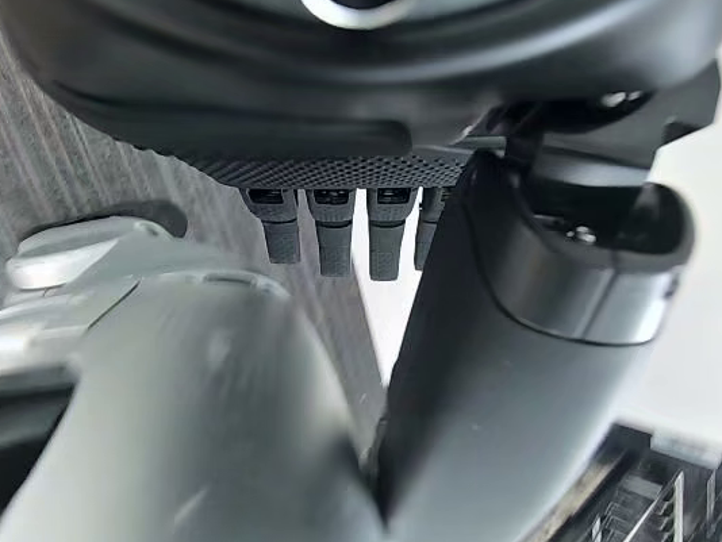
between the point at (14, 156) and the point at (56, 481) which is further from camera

the point at (14, 156)

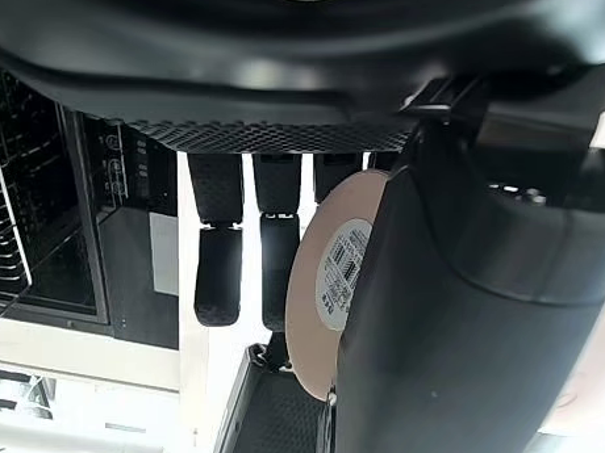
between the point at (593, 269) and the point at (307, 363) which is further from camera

the point at (307, 363)

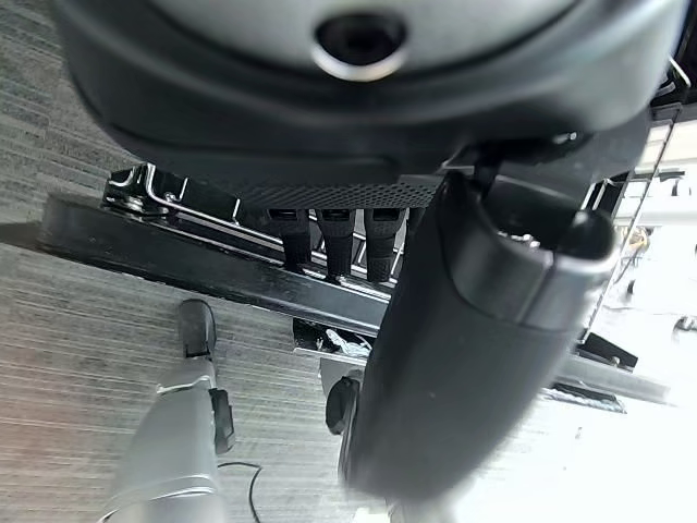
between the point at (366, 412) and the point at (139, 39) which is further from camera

the point at (366, 412)

